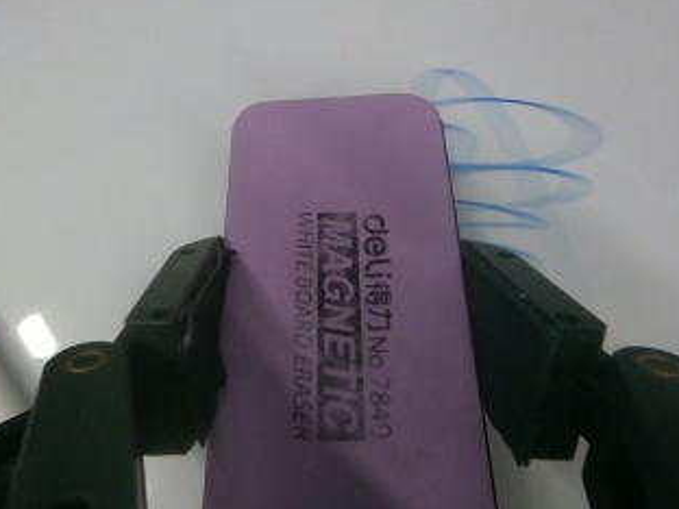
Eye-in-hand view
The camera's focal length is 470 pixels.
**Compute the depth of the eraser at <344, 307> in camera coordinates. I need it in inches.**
It's about 3.3 inches away.

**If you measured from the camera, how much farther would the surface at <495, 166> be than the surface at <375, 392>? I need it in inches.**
That's about 2.5 inches.

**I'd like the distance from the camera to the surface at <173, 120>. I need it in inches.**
About 5.9 inches from the camera.

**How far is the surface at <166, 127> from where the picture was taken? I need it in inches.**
5.9 inches or so.

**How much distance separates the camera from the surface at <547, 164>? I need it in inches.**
It's 5.6 inches away.

